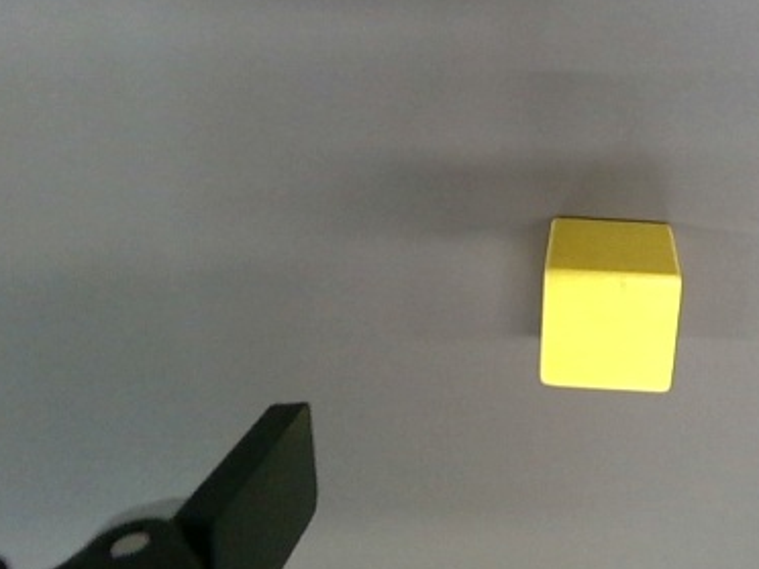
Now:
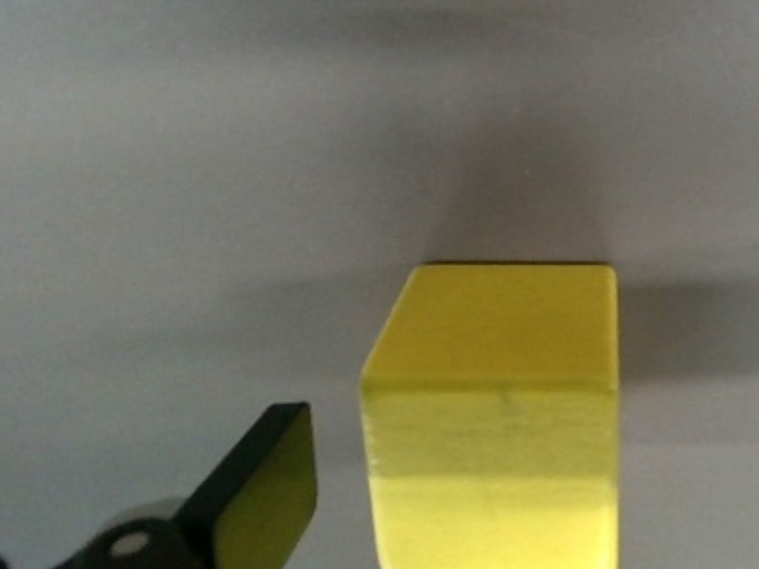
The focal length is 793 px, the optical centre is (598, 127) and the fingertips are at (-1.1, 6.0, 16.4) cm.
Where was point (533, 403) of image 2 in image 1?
[638, 285]
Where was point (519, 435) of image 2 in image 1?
[629, 304]
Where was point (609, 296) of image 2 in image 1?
[670, 240]
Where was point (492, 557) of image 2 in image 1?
[604, 374]
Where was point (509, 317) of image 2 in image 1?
[617, 246]
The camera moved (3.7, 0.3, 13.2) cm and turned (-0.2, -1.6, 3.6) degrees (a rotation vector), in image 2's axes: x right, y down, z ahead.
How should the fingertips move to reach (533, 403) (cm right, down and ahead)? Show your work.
In image 1: (638, 285)
Lens distortion: small
With the camera's turn undone = (638, 285) rotated by (0.2, 1.6, -3.6) degrees = (670, 279)
Disparity in x = 670 - 533 = 137 px
Pixels from centre = 670 - 598 = 72 px
Depth = (focal length * move right - pixels from centre * move ahead) / disparity = (793 * 3.7 - 72 * 13.2) / 137 = (2934.1 - 950.4) / 137 = 1983.7 / 137 = 14.5 cm
Right of the camera = (x - centre x) * depth / focal length = (533 - 598) * 14.5 / 793 = -1.2 cm
Down from the camera = (y - centre y) * depth / focal length = (403 - 127) * 14.5 / 793 = 5.0 cm
Offset = (right, down, depth) - fingertips = (-1.2, 5.0, 14.5) - (-1.1, 6.0, 16.4) = (-0.1, -1.0, -1.9) cm
Would the fingertips close on that exact spot? maybe
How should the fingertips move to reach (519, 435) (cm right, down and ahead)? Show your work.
In image 1: (629, 304)
Lens distortion: small
With the camera's turn undone = (629, 304) rotated by (0.2, 1.6, -3.6) degrees = (662, 298)
Disparity in x = 662 - 519 = 143 px
Pixels from centre = 662 - 598 = 64 px
Depth = (focal length * move right - pixels from centre * move ahead) / disparity = (793 * 3.7 - 64 * 13.2) / 143 = (2934.1 - 844.8) / 143 = 2089.3 / 143 = 14.6 cm
Right of the camera = (x - centre x) * depth / focal length = (519 - 598) * 14.6 / 793 = -1.5 cm
Down from the camera = (y - centre y) * depth / focal length = (435 - 127) * 14.6 / 793 = 5.7 cm
Offset = (right, down, depth) - fingertips = (-1.5, 5.7, 14.6) - (-1.1, 6.0, 16.4) = (-0.4, -0.3, -1.8) cm
Would the fingertips close on that exact spot? yes
